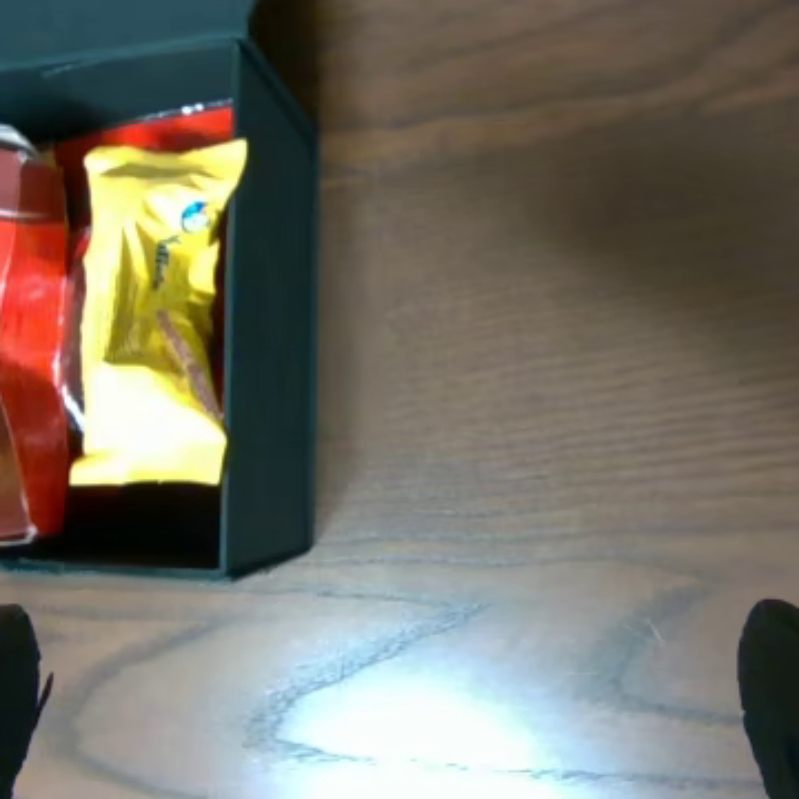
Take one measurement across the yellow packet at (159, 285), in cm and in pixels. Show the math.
True size ≈ 10.7 cm
Edges: (151, 481), (165, 153)
Size in the image = √((165 - 151)² + (481 - 153)²) = 328 px
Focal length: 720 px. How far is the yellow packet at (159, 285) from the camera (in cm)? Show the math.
Depth = focal length · true size / size in the image = 720 · 10.7 / 328 = 23.5 cm
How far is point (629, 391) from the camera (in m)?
0.276
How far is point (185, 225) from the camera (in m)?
0.232
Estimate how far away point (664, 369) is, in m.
0.274
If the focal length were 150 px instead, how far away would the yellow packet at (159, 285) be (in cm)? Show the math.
Depth = focal length · true size / size in the image = 150 · 10.7 / 328 = 4.9 cm
